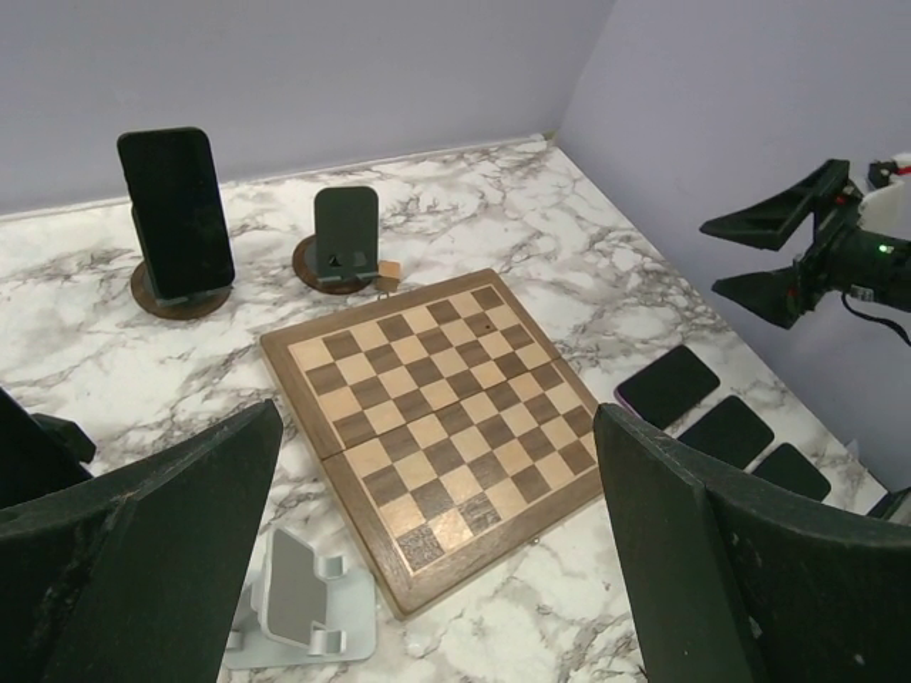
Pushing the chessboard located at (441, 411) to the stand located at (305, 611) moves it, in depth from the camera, closer
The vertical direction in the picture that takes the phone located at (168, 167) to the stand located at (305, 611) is down.
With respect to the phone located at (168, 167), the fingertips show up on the right side of the frame.
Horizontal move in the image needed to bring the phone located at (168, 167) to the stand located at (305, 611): right.
